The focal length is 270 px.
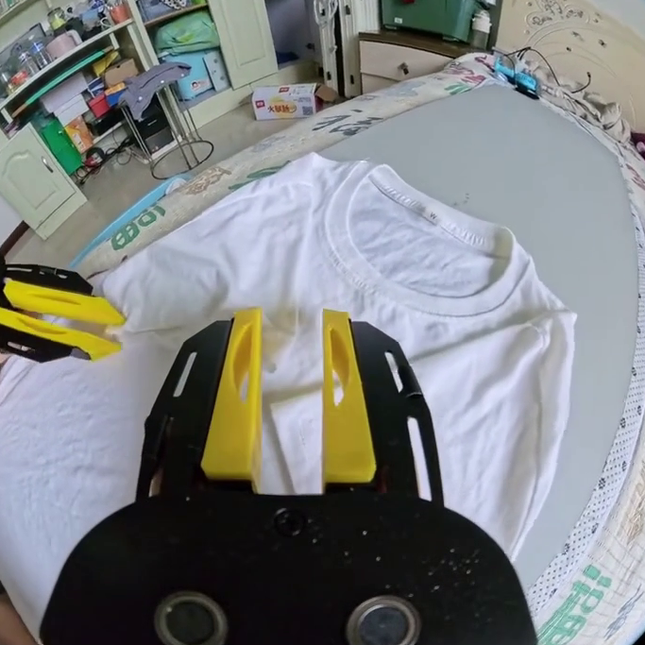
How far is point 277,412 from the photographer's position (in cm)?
22.7

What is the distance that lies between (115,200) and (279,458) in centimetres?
224.2

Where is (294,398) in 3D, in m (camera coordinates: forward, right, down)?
(0.233, -0.025, 0.068)

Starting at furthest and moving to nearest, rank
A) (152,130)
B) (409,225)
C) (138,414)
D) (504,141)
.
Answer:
(152,130) → (504,141) → (409,225) → (138,414)

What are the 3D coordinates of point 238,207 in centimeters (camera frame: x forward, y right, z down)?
(34.4, -11.6, -16.4)

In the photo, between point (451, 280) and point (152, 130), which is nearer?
point (451, 280)

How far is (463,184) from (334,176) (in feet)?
0.677

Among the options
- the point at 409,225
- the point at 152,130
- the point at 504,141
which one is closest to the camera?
the point at 409,225

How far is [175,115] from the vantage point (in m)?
1.605

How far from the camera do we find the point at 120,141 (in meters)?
1.852

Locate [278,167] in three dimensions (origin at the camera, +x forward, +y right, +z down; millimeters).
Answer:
(427, -74, -278)

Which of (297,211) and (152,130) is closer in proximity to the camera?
(297,211)

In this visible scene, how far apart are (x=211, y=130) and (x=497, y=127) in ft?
7.202

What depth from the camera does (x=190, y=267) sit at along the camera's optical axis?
0.997 feet

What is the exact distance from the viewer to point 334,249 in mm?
304

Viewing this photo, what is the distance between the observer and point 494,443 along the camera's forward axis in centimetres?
20.6

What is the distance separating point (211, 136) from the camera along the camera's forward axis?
1.725 meters

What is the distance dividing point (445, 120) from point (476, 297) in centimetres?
49.1

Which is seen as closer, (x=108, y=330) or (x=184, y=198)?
(x=108, y=330)

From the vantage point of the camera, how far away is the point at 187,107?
1.691m

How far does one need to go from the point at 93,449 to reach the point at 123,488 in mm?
60

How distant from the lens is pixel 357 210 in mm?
333

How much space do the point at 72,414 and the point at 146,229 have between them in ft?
1.037
